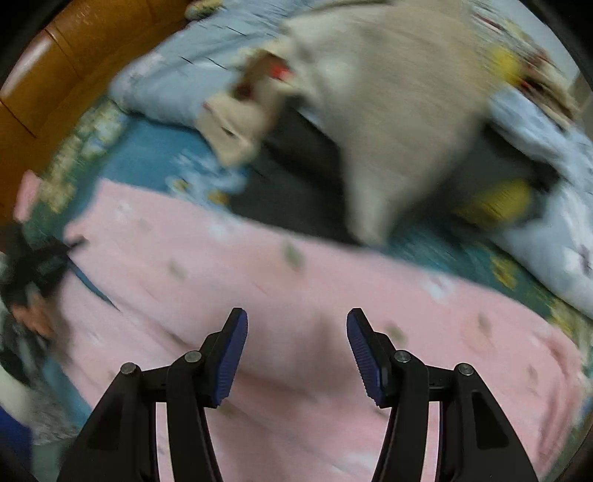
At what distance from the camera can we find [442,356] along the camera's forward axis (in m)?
0.199

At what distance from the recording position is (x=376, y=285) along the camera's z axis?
0.756 ft

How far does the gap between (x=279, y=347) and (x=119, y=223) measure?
323mm

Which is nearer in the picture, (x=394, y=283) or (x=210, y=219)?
(x=394, y=283)

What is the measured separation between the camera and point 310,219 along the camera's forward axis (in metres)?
0.226

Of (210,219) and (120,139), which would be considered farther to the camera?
(120,139)

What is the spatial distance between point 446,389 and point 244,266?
0.228 metres

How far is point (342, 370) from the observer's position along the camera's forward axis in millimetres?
210

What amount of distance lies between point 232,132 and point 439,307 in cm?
33.4

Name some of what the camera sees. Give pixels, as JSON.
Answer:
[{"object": "beige garment", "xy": [400, 111]}]

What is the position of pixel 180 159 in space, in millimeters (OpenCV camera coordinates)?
(-190, -158, 321)

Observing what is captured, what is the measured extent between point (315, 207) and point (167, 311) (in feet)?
0.708

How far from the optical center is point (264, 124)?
0.238 metres

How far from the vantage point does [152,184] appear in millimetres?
313

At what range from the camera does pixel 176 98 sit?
11.46 inches

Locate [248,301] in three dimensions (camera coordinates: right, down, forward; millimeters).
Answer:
(-50, 51, 242)

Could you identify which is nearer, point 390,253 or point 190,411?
point 190,411

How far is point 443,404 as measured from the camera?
0.060 metres
